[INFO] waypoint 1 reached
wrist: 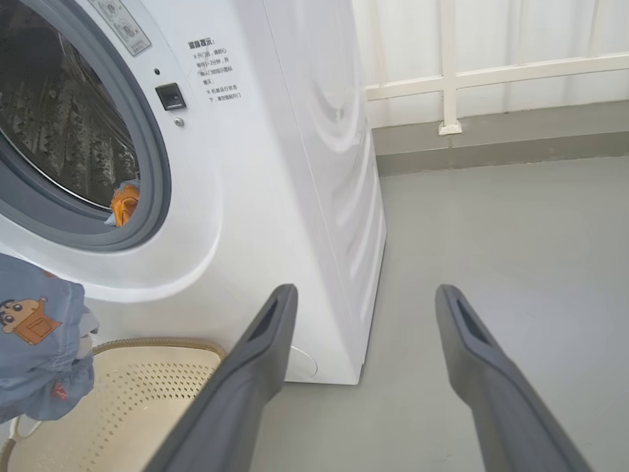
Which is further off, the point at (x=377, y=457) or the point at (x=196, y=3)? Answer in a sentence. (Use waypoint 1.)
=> The point at (x=377, y=457) is deeper.
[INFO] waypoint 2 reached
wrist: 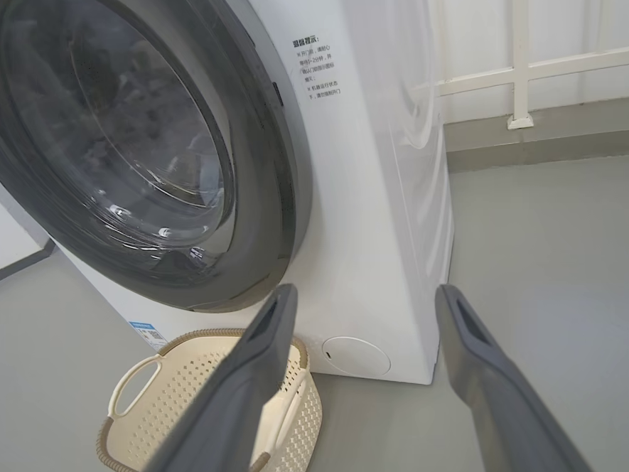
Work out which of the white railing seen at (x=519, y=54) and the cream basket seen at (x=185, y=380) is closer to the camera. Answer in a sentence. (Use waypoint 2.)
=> The closer one is the cream basket.
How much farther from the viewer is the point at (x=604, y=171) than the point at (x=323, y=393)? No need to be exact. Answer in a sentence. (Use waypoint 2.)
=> The point at (x=604, y=171) is 224 millimetres farther back.
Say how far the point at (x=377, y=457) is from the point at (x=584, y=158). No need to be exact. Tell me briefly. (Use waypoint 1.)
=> approx 931 millimetres
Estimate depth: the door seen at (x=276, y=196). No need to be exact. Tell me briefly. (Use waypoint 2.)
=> Roughly 313 millimetres.
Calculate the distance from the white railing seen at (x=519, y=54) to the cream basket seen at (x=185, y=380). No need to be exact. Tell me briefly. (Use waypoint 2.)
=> About 1043 millimetres, straight-line.
